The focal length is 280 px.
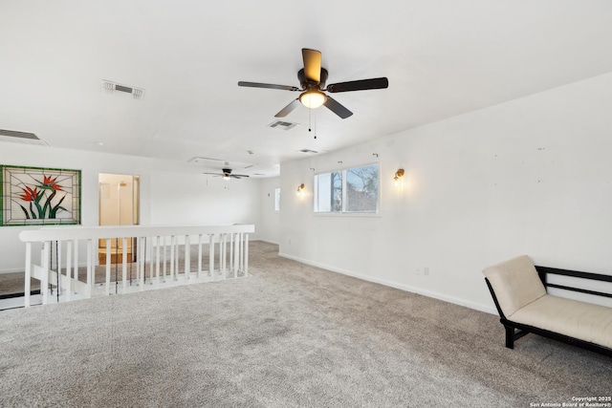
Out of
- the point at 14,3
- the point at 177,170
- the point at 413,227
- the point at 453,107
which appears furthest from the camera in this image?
the point at 177,170

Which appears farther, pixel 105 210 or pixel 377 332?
pixel 105 210

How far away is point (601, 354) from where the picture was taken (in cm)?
226

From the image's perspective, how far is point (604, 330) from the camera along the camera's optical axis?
2076 mm

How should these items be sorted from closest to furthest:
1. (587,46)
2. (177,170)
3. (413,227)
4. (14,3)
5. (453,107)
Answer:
1. (14,3)
2. (587,46)
3. (453,107)
4. (413,227)
5. (177,170)

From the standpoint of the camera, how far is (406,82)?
2.82m

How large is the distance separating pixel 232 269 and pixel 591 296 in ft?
16.5

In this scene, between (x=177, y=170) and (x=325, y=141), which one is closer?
(x=325, y=141)

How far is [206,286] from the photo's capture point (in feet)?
14.7

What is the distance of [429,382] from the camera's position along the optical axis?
2.02 metres

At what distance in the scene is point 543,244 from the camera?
303cm

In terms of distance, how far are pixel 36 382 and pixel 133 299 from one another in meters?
1.87

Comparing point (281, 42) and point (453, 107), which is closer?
point (281, 42)

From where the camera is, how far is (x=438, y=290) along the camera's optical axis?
395 cm

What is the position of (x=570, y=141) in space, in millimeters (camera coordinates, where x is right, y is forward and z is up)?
(2747, 2865, 646)

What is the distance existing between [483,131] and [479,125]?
0.32 feet

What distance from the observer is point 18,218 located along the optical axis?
224 inches

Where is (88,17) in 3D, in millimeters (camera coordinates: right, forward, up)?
(-1507, 1911, 1292)

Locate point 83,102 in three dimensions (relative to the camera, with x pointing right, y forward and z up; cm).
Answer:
(-272, 338, 124)

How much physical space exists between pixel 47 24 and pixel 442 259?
15.6 ft

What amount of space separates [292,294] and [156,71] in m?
3.23

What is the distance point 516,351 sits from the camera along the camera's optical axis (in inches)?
97.8

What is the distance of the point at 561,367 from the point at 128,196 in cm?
1148
